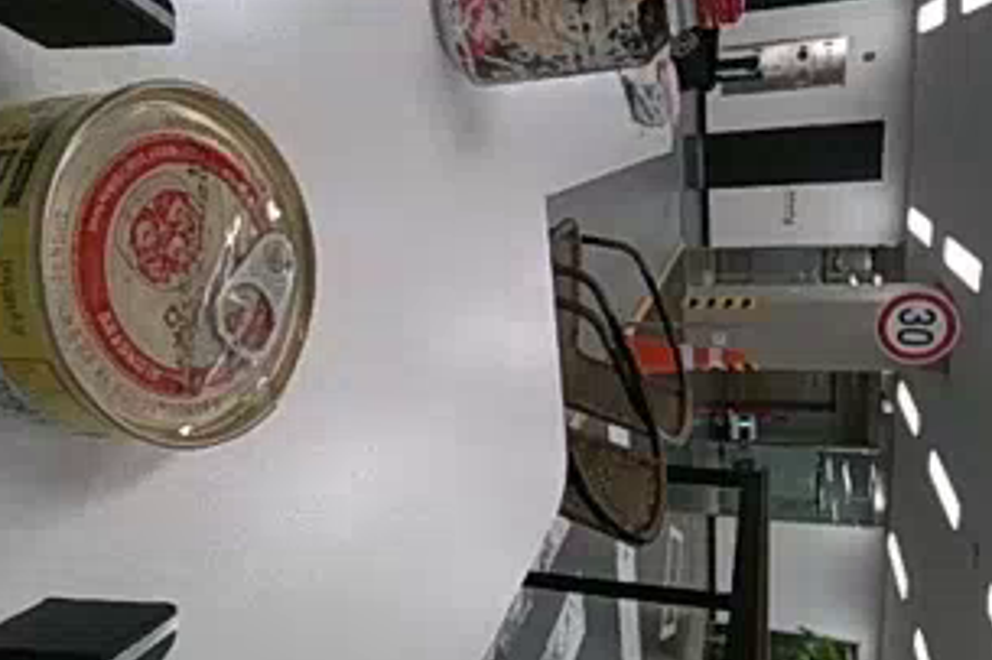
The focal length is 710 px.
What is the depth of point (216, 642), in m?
0.193
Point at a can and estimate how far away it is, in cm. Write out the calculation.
Location: (128, 261)
Endpoints: (126, 89), (126, 437)
Span in pixels = 437 - 89 = 348 px
Physical span ~ 6.6 cm
Depth = focal length * physical span / span in pixels = 710 * 6.6 / 348 = 13.5 cm
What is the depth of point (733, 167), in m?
8.310
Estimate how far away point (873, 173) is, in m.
7.733
